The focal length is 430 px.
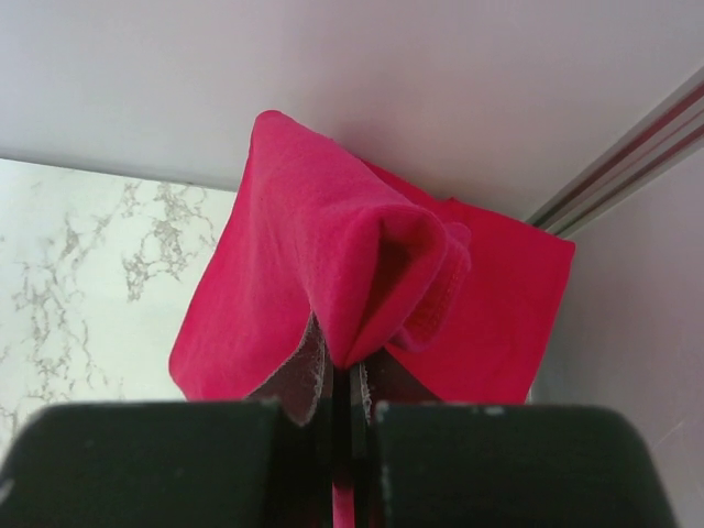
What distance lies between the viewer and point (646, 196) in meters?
0.335

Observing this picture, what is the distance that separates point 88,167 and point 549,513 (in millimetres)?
571

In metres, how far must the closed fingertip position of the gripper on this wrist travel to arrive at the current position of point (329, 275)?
0.048

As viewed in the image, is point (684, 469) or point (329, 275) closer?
point (329, 275)

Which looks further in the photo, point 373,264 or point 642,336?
point 642,336

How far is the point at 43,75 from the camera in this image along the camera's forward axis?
0.346 meters

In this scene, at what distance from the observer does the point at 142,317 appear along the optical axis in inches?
17.21

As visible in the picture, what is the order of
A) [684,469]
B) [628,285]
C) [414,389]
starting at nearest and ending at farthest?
[414,389] < [684,469] < [628,285]

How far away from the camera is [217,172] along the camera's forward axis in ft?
1.528

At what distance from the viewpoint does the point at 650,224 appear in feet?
1.071

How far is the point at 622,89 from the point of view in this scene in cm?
28.5

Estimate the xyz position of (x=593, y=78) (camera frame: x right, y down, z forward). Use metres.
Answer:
(0.160, -0.122, 0.279)

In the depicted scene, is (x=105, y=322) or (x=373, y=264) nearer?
(x=373, y=264)

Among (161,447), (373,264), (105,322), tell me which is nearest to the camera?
(161,447)

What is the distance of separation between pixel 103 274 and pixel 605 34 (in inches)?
18.72

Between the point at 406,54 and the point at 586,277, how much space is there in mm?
267

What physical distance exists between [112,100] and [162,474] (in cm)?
41.6

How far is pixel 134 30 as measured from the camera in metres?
0.290

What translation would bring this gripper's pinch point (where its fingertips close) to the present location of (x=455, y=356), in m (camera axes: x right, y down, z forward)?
(0.085, 0.051, 0.189)

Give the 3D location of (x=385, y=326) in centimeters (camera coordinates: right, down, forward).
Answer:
(0.9, 1.5, 10.4)

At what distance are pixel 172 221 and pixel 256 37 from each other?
0.253 meters

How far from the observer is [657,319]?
0.309 metres

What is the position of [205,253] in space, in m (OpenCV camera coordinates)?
(-0.156, -0.012, 0.463)

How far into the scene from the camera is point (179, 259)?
0.459 m

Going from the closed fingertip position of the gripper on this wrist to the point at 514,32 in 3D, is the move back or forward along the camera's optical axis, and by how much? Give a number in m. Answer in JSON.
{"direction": "forward", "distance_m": 0.105}

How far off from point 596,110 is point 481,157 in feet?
0.318

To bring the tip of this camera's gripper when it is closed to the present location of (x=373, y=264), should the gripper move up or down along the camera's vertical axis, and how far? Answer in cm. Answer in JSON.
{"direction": "up", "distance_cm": 2.1}
